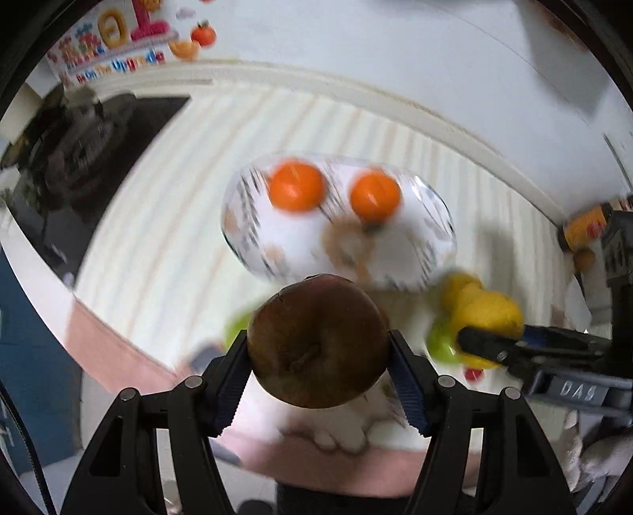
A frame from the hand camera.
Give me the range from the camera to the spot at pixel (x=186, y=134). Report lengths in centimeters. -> 31.0 cm
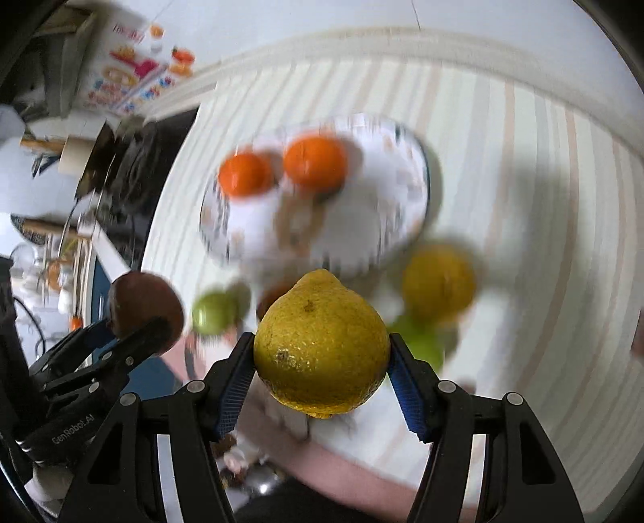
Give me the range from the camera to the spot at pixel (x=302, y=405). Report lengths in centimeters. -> 9.2 cm
